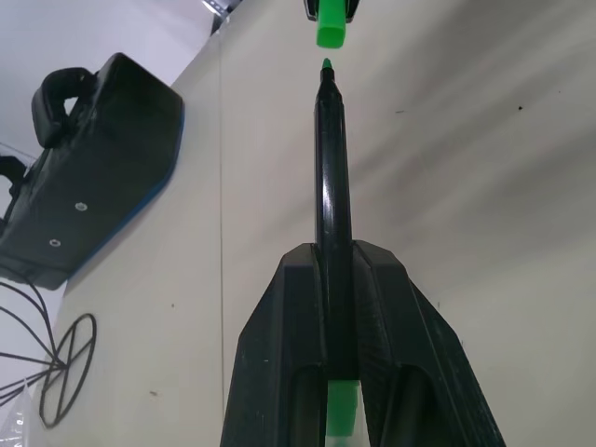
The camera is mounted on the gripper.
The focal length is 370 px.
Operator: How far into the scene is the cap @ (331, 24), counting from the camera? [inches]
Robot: 4.9 in
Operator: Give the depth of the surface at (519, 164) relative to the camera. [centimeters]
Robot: 15.8 cm
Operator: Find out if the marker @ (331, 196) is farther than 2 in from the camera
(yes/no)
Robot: yes
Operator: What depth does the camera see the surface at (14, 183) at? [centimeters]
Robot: 62.0 cm
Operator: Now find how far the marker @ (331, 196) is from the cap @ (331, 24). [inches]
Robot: 2.6 in
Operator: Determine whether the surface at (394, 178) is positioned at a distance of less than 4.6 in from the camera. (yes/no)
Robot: no
